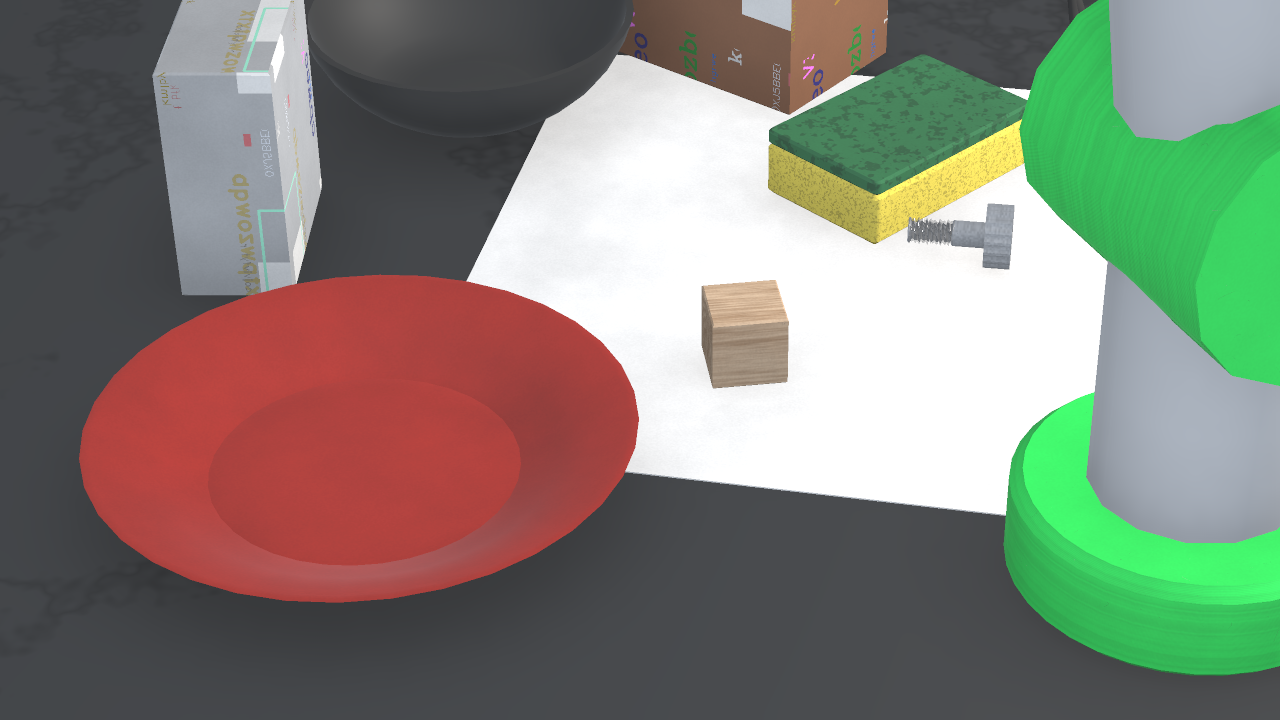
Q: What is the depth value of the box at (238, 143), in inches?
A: around 37.1 inches
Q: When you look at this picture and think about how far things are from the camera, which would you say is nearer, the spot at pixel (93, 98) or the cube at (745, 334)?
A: the cube at (745, 334)
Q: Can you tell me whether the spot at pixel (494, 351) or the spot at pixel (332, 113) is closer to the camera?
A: the spot at pixel (494, 351)
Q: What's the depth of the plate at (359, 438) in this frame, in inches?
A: around 35.3 inches
